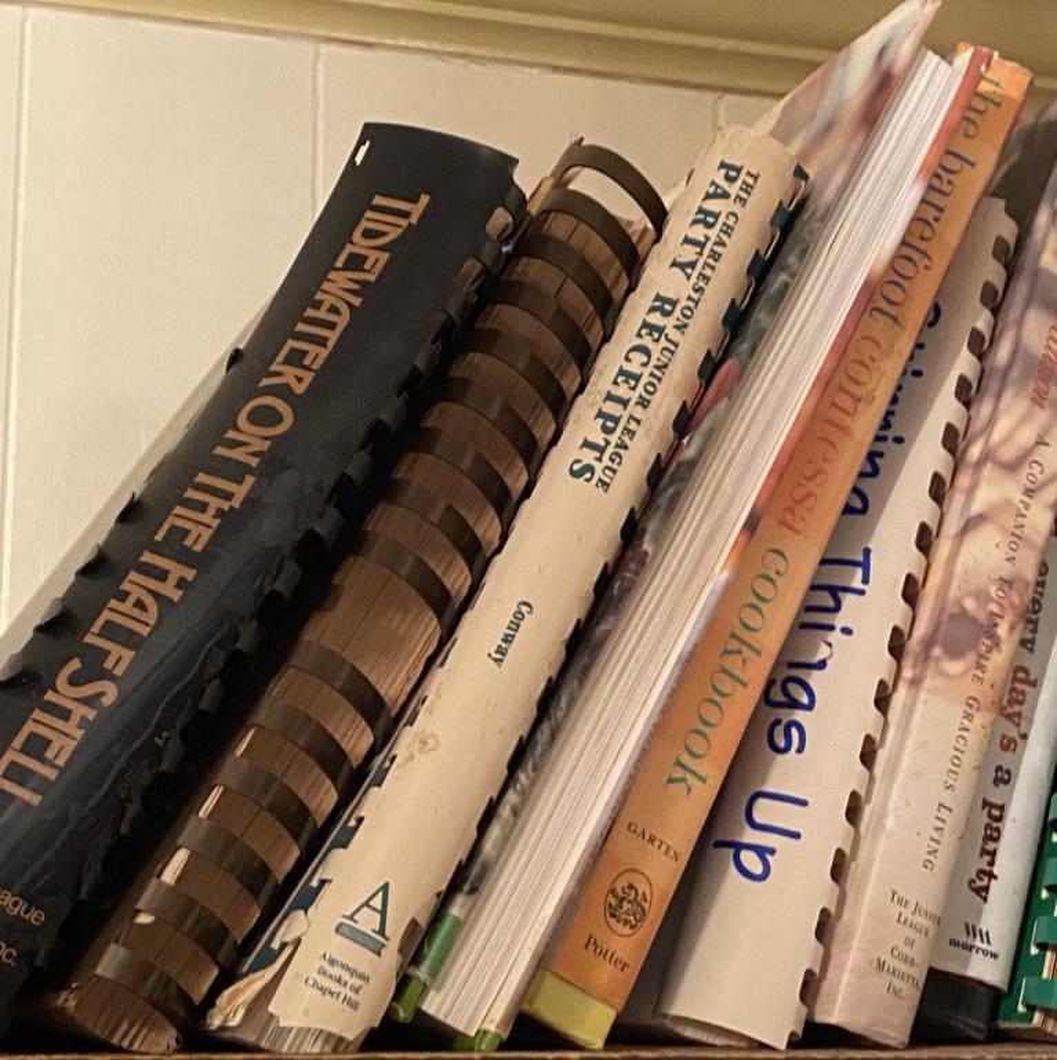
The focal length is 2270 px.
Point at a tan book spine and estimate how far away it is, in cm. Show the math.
Pixel: (759, 602)
Edge pixels: (559, 1030), (1008, 71)
Size in pixels = √((1008 - 559)² + (1030 - 71)²) = 1059 px
Real size ≈ 26.0 cm
Distance from the camera = focal length × real size / size in pixels = 2270 × 26.0 / 1059 = 55.7 cm
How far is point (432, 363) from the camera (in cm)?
57.0
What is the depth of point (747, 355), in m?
0.569
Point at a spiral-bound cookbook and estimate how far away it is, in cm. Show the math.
Pixel: (823, 703)
Edge pixels: (705, 1034), (995, 206)
Size in pixels = √((995 - 705)² + (1034 - 206)²) = 877 px
Real size ≈ 21.8 cm
Distance from the camera = focal length × real size / size in pixels = 2270 × 21.8 / 877 = 56.4 cm
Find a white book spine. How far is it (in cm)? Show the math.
Pixel: (520, 610)
Edge pixels: (300, 1024), (769, 141)
Size in pixels = √((769 - 300)² + (1024 - 141)²) = 1000 px
Real size ≈ 23.8 cm
Distance from the camera = focal length × real size / size in pixels = 2270 × 23.8 / 1000 = 54.0 cm
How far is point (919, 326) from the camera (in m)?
0.590
